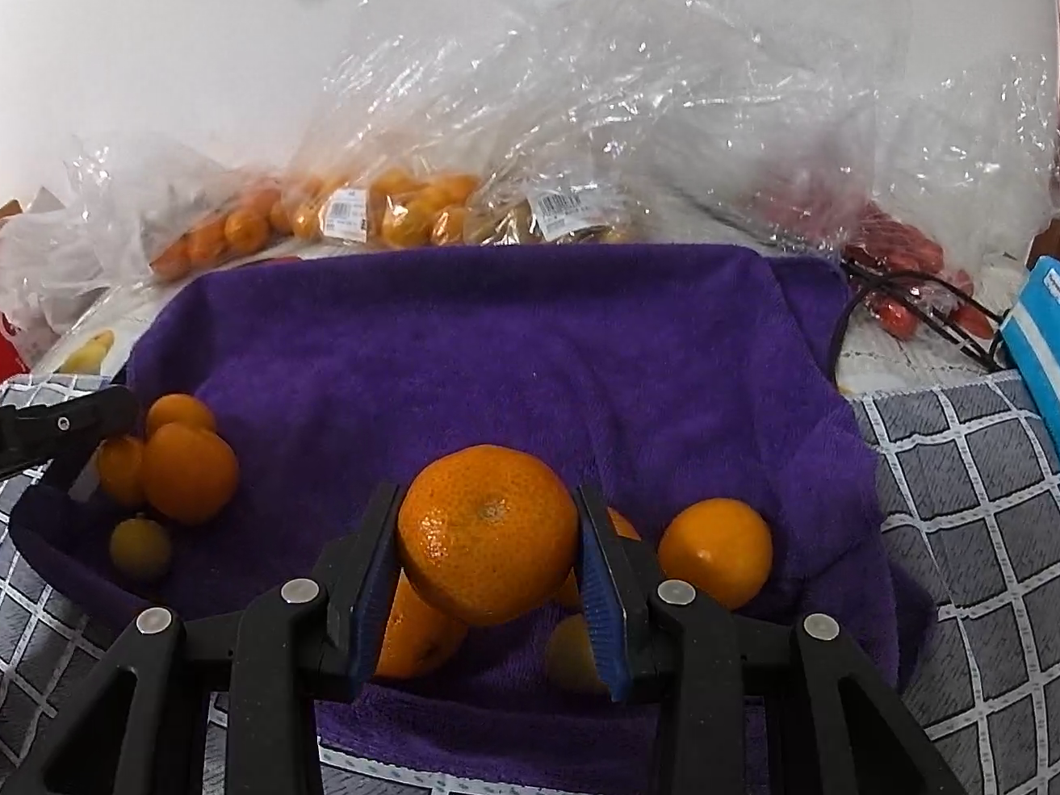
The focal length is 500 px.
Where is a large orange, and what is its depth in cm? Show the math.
Pixel: (485, 519)
Endpoints: (407, 575), (568, 491)
Span in the image = √((568 − 407)² + (575 − 491)²) = 182 px
True span ≈ 3.8 cm
Depth = focal length × true span / span in the image = 500 × 3.8 / 182 = 10.4 cm
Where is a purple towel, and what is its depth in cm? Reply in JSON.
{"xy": [664, 377], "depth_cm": 20.0}
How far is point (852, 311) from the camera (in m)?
0.22
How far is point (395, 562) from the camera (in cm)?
9.9
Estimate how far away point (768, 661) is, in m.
0.06
